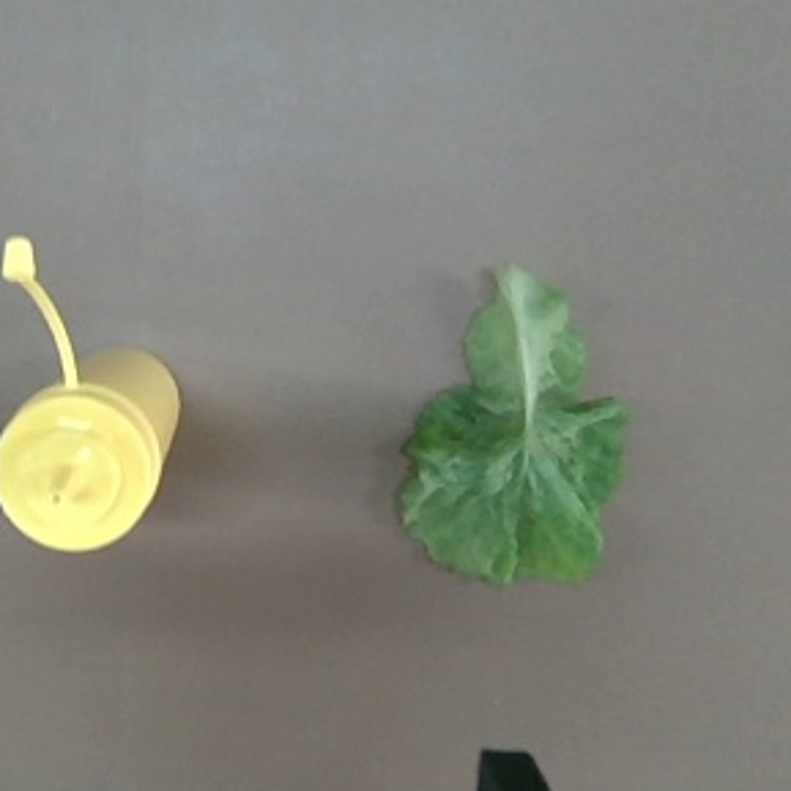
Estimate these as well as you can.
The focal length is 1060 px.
Looking through the camera, the leaf is about 556 millimetres away.
The physical width of the leaf comes out to 108 millimetres.
